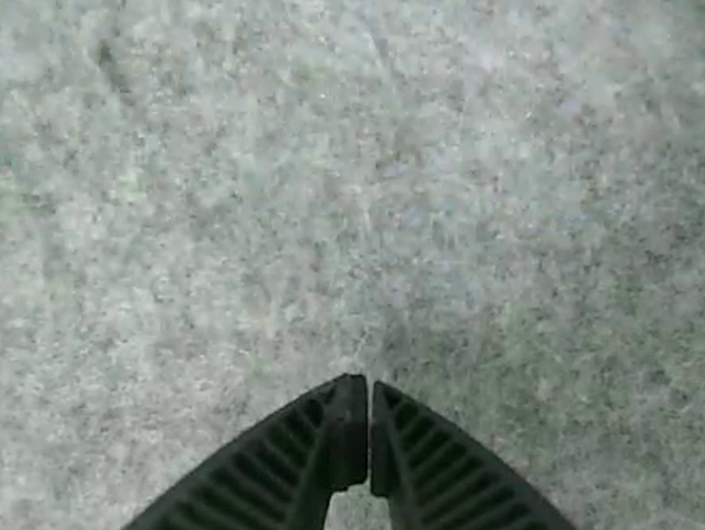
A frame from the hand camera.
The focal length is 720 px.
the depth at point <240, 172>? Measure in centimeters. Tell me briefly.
Measured from the camera, point <240, 172> is 14.7 cm away.
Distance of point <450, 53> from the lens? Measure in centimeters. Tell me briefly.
The distance between the lens and point <450, 53> is 14.4 cm.
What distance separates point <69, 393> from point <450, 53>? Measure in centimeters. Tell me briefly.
Measured in 3D, the distance from point <69, 393> to point <450, 53> is 10.0 cm.
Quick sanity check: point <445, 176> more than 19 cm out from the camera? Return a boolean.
false
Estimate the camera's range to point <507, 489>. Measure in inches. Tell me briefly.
Relative to the camera, point <507, 489> sits at a depth of 3.8 in.
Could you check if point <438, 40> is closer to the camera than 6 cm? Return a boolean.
false
